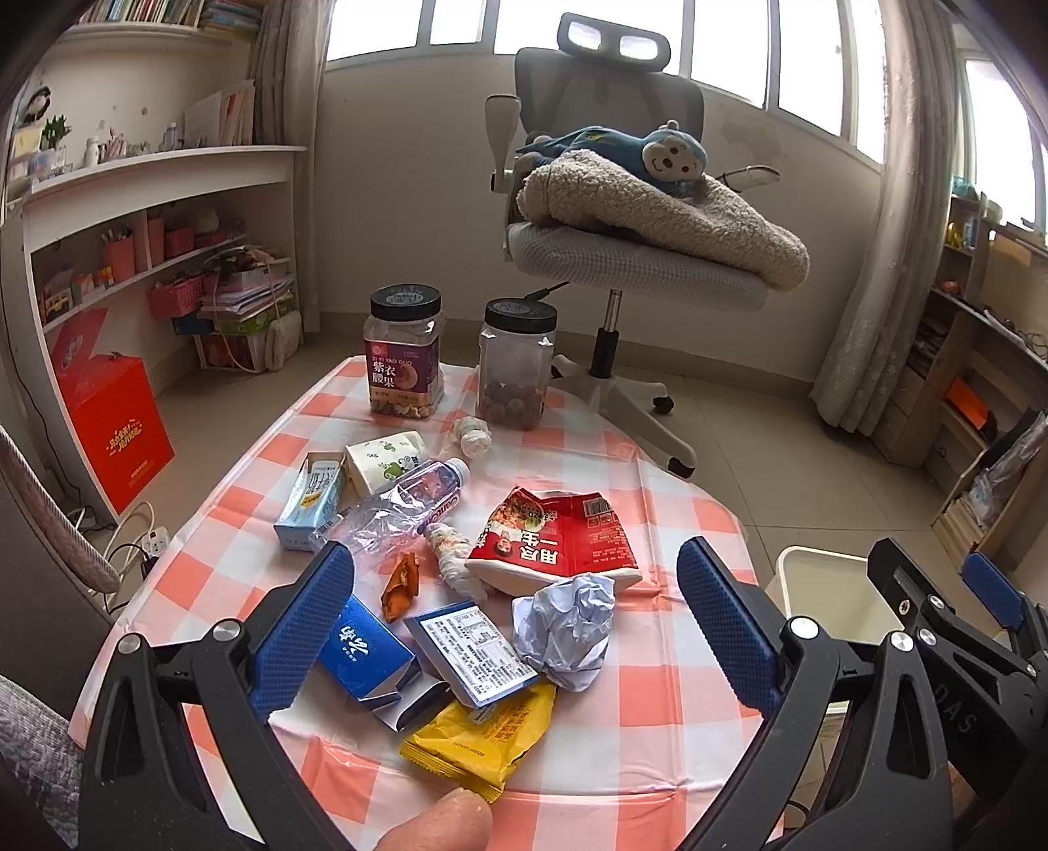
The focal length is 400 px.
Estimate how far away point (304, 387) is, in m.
1.12
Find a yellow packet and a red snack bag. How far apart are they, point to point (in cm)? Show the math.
Yellow packet: at (475, 749), depth ≈ 20.0 cm
Red snack bag: at (532, 544), depth ≈ 34.4 cm
Gap across the image ≈ 11.3 cm
Depth gap = 34.4 - 20.0 = 14.4 cm
Total distance = √(gap across the image² + depth gap²) = √(11.3² + 14.4²) = 18.3 cm
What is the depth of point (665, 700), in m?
0.26
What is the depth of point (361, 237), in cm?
121.2
